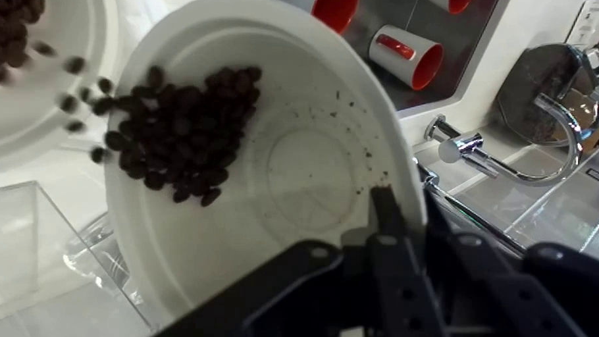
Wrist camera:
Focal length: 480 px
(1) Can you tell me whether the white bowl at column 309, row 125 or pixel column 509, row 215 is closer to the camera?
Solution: The white bowl at column 309, row 125
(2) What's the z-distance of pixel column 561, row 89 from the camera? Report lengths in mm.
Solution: 981 mm
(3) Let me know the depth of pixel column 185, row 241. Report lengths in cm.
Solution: 22.6 cm
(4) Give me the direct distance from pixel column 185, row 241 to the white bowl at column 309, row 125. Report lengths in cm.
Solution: 8.2 cm
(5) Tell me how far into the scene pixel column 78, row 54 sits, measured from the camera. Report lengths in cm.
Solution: 27.3 cm
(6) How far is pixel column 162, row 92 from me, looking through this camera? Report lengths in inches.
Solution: 7.9 in
